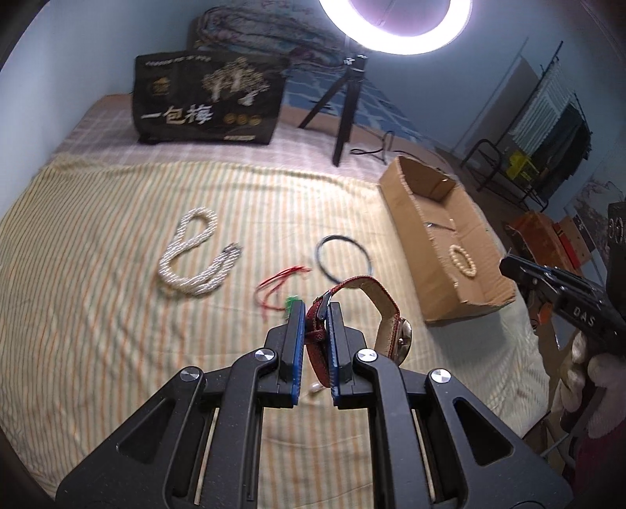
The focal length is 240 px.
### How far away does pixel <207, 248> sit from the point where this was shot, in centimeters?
23 centimeters.

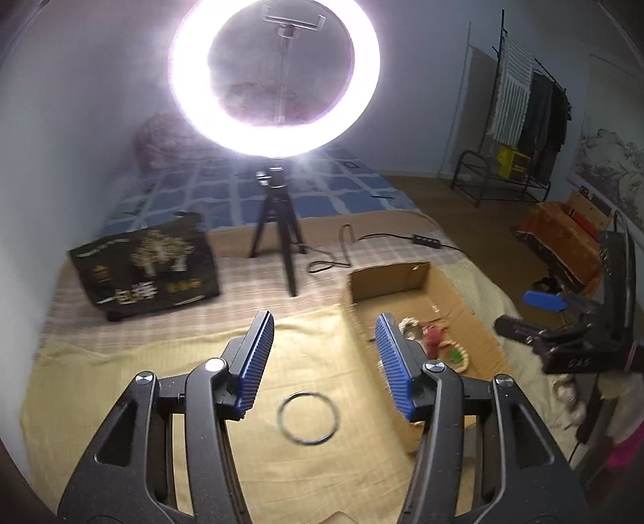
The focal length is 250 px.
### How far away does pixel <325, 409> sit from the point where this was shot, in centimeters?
26 centimeters.

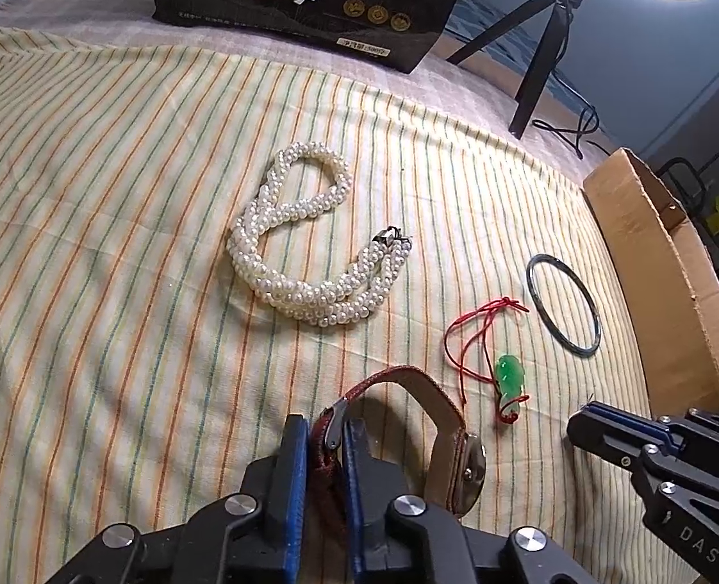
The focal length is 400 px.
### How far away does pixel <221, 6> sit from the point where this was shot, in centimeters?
23 centimeters.

